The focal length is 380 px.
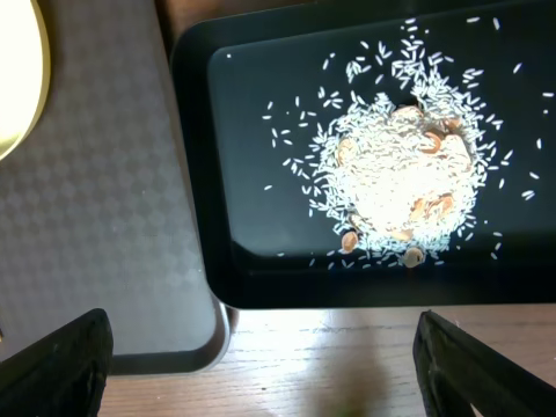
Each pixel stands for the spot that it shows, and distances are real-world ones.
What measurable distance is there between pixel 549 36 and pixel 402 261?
0.537ft

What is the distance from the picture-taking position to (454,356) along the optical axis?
0.09m

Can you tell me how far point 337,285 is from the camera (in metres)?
0.28

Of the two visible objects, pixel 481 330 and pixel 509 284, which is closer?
pixel 509 284

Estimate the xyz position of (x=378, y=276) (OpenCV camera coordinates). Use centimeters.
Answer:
(7.2, 4.9, 27.7)

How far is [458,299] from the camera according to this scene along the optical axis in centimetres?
24.7

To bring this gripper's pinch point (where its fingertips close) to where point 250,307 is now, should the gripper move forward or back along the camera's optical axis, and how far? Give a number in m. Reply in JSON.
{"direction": "forward", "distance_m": 0.166}

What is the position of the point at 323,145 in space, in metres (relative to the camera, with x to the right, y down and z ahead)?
(0.031, -0.044, 0.261)

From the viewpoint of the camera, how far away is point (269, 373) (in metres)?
0.32

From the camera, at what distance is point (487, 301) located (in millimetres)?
240

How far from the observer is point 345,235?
0.905 ft

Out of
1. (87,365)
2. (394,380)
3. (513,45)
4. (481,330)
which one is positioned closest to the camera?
(87,365)

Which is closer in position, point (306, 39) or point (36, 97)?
point (306, 39)

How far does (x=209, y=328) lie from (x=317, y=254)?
0.12 m

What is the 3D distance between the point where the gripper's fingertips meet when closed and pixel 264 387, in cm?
26.1

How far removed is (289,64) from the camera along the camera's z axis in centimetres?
25.0

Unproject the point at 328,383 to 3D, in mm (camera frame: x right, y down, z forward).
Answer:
(42, 147, 317)

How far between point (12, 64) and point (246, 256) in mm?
232

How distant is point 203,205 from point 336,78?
12.5 cm

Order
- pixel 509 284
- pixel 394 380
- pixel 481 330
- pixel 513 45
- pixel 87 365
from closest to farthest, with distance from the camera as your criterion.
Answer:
pixel 87 365 < pixel 513 45 < pixel 509 284 < pixel 481 330 < pixel 394 380

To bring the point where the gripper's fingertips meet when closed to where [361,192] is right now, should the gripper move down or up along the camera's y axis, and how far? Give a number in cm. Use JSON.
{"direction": "up", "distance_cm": 4.5}

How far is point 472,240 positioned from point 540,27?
0.14 metres

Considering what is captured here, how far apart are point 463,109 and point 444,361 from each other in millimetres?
198

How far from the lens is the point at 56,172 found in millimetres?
294

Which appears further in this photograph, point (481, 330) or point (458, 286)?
point (481, 330)

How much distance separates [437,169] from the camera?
0.25m

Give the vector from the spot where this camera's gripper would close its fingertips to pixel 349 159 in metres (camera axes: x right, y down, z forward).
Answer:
(0.053, -0.068, 0.164)
